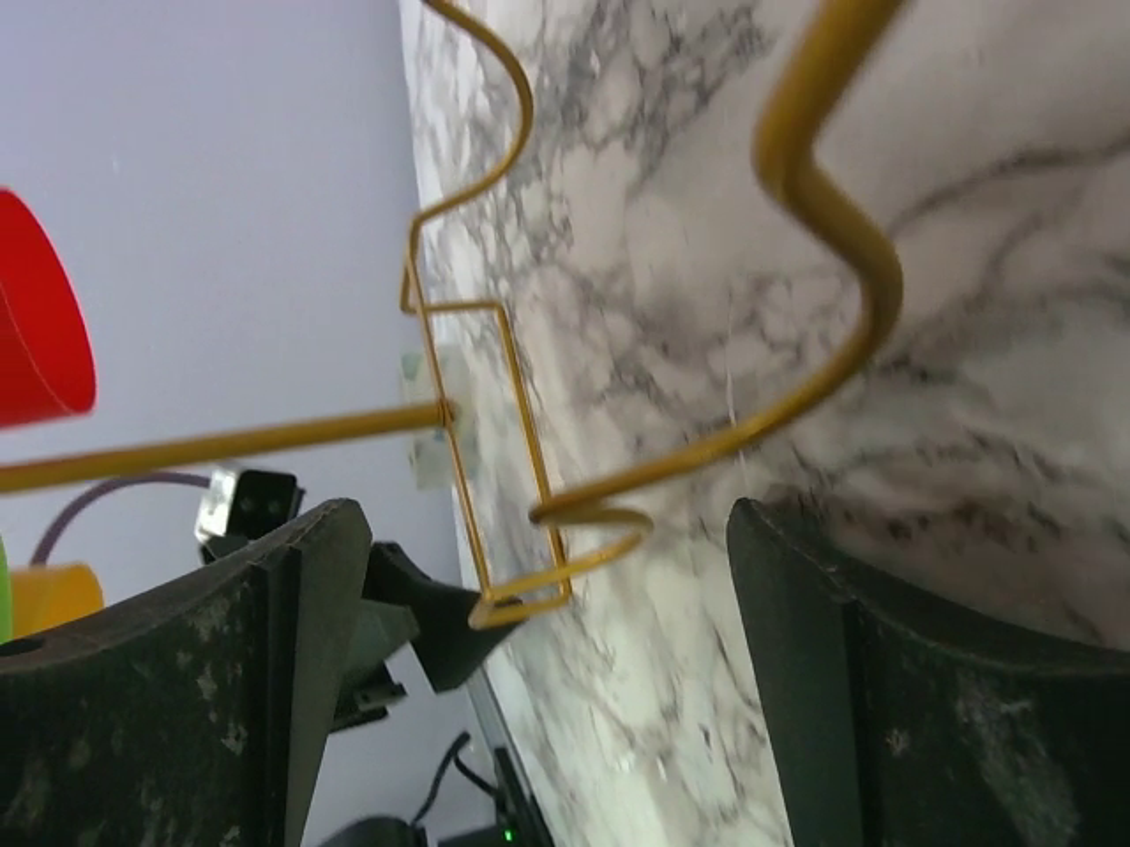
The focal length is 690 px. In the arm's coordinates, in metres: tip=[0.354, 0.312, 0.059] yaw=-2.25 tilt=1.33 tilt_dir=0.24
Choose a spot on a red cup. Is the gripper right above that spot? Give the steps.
Red cup: at (32, 327)
Going straight down, the gripper lands at: (726, 495)
Gap right in the image ~ -0.152 m
Gap up in the image ~ 0.034 m
Image right, in the arm's axes = (cos(yaw), sin(yaw)) = (cos(-2.25), sin(-2.25)) = (-0.628, -0.778)
Image up, in the arm's axes = (-sin(yaw), cos(yaw)) = (0.778, -0.628)
Move = gap right * image right + gap up * image up = -0.152 * (-0.628, -0.778) + 0.034 * (0.778, -0.628) = (0.122, 0.097) m
Target = tip + move = (0.354, 0.312) + (0.122, 0.097) = (0.476, 0.409) m
Distance to move = sqrt(0.122**2 + 0.097**2) = 0.156 m
Lined up (within 0.02 m)? 0.156 >= 0.02, so no
